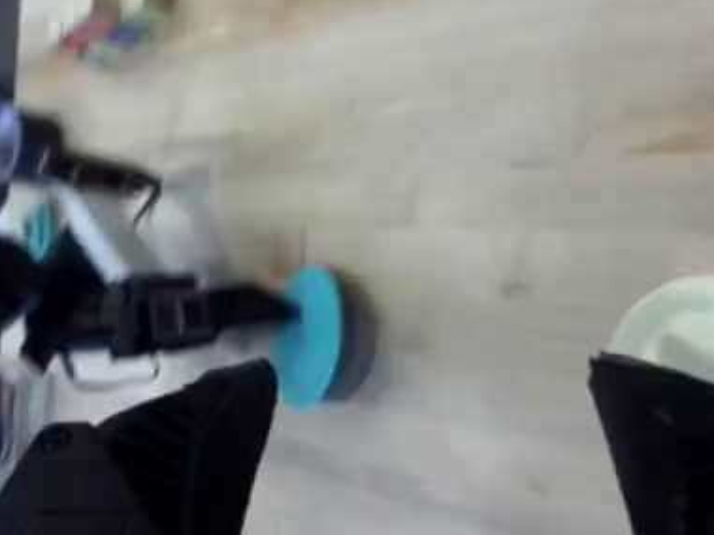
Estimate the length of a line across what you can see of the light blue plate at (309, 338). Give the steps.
True size ≈ 10.9 cm
Edge pixels: (298, 408), (318, 268)
Size in the image = √((318 - 298)² + (408 - 268)²) = 141 px
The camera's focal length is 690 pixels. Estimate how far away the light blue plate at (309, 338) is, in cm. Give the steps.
Depth = focal length × true size / size in the image = 690 × 10.9 / 141 = 53.3 cm
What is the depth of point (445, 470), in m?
0.479
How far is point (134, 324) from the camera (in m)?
0.521
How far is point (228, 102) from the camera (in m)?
0.639
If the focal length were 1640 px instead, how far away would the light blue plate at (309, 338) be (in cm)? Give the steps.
Depth = focal length × true size / size in the image = 1640 × 10.9 / 141 = 126.8 cm
